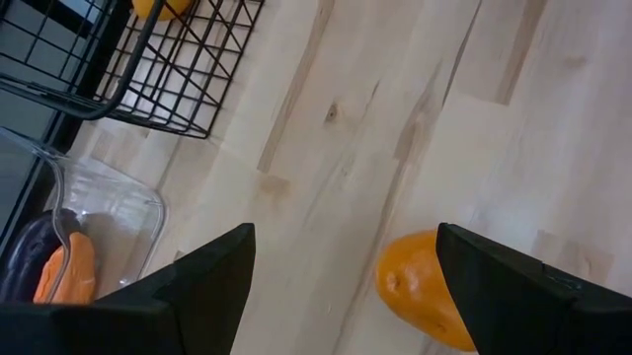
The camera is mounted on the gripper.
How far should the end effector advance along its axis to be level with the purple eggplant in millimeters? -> 155
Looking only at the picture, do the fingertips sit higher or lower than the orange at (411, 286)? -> higher
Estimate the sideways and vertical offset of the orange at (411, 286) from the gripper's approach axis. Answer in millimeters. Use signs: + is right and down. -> +44, +68
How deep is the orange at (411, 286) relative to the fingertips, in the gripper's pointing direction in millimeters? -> 59
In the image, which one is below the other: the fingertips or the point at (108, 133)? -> the fingertips
